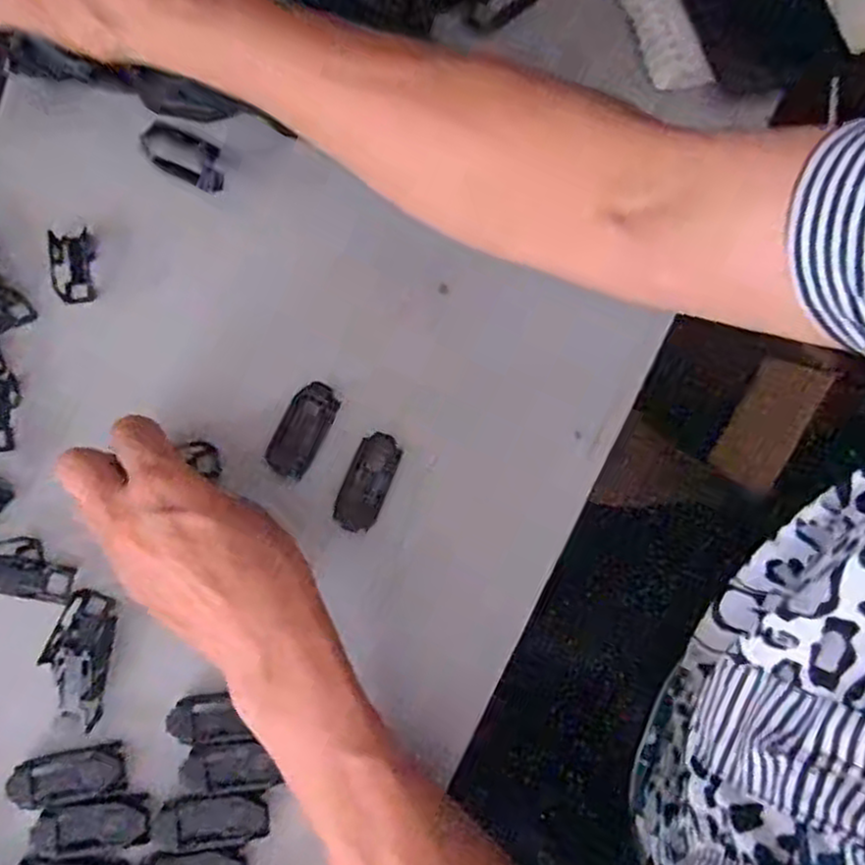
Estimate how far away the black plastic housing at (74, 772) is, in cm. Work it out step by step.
Edge pixels: (5, 790), (126, 766)
Actual span ≈ 5.5 cm
Span in the image = sqrt((126 - 5)^2 + (790 - 766)^2) = 123 px
Focal length ≈ 740 px
Depth = focal length * actual span / span in the image = 740 * 5.5 / 123 = 33.1 cm
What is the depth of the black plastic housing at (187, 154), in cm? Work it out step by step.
Edge pixels: (140, 135), (224, 175)
Actual span ≈ 4.9 cm
Span in the image = sqrt((224 - 140)^2 + (175 - 135)^2) = 93 px
Depth = focal length * actual span / span in the image = 740 * 4.9 / 93 = 39.0 cm
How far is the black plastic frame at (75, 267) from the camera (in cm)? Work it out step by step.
Edge pixels: (71, 233), (76, 305)
Actual span ≈ 3.8 cm
Span in the image = sqrt((76 - 71)^2 + (305 - 233)^2) = 72 px
Depth = focal length * actual span / span in the image = 740 * 3.8 / 72 = 39.1 cm
